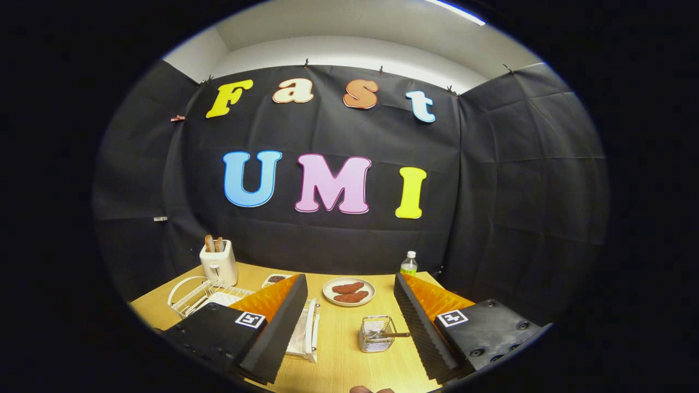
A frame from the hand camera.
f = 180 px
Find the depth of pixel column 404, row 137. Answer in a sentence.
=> The picture puts pixel column 404, row 137 at a depth of 86.6 centimetres.
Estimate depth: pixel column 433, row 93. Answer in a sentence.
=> By my estimate, pixel column 433, row 93 is 90.1 centimetres from the camera.
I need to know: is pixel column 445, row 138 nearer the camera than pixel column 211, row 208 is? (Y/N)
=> N.
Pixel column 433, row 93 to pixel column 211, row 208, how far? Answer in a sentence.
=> The vector from pixel column 433, row 93 to pixel column 211, row 208 has a length of 158.1 centimetres.
